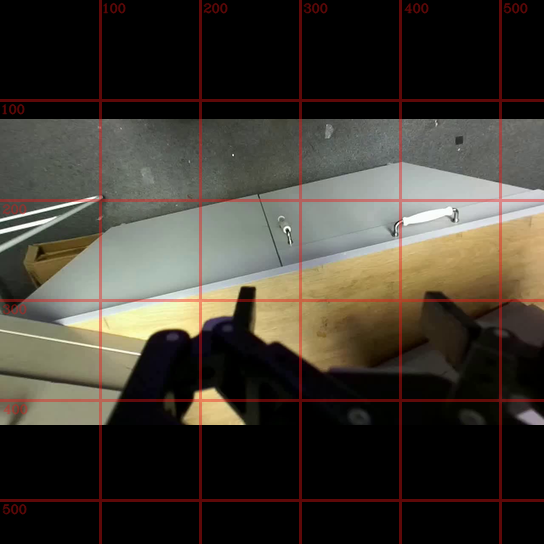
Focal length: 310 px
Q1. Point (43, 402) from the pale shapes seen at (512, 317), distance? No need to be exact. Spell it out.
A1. seventy-seven centimetres

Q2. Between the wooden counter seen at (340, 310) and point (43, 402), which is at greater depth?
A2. the wooden counter seen at (340, 310)

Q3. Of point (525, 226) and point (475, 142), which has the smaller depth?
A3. point (525, 226)

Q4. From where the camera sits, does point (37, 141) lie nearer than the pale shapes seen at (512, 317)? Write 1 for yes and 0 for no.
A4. 0

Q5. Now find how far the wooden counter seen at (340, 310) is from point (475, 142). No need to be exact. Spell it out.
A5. one hundred forty centimetres

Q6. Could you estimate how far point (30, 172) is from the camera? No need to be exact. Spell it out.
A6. one hundred thirty-four centimetres

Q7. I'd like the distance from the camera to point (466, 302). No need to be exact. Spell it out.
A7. sixty-two centimetres

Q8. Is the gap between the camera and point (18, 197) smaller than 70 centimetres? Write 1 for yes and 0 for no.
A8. 0

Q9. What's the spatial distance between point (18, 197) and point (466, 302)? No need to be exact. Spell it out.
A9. one hundred seventy-three centimetres

